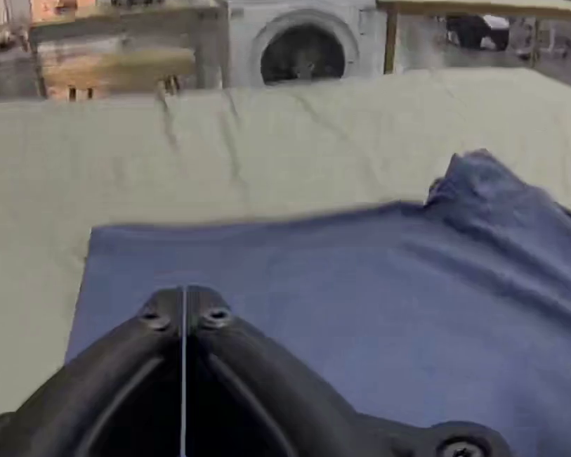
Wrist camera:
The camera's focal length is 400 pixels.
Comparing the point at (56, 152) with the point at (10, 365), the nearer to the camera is the point at (10, 365).
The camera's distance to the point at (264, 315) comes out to 39.4 centimeters.
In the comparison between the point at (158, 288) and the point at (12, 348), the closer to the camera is the point at (12, 348).
